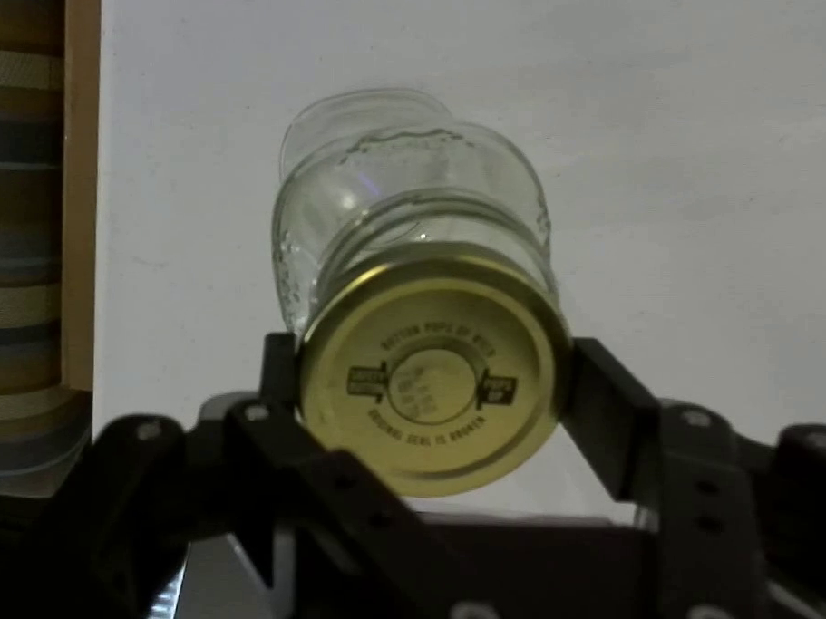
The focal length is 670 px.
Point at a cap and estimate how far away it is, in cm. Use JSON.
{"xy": [437, 343], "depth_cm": 15.0}
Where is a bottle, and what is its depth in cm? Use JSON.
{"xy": [413, 271], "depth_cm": 14.3}
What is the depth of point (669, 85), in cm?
30.6
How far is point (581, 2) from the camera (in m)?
0.29
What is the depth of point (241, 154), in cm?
31.4
